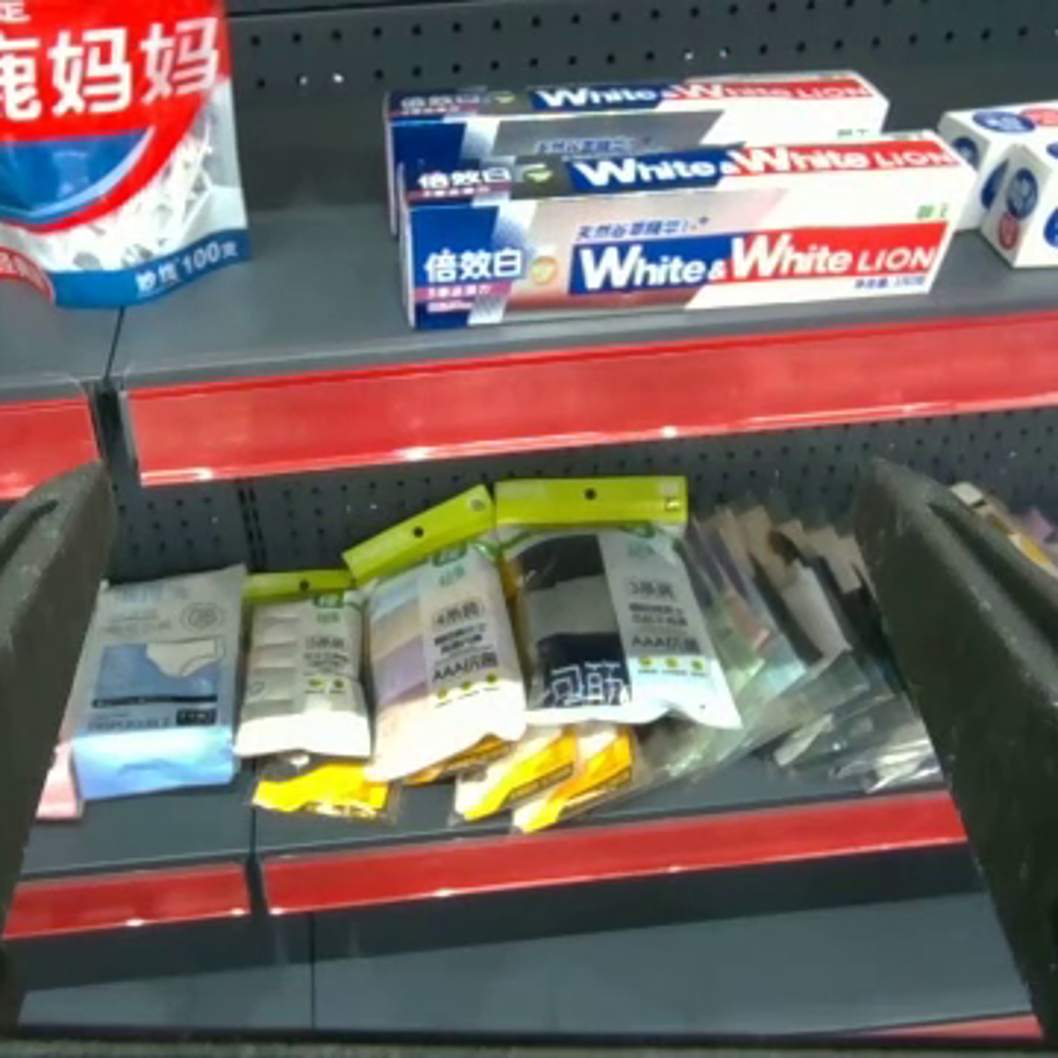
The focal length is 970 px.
[INFO] the box @ x=806, y=221_width: 0.061 metres.
[INFO] length estimate for the box @ x=806, y=221: 0.220 metres.
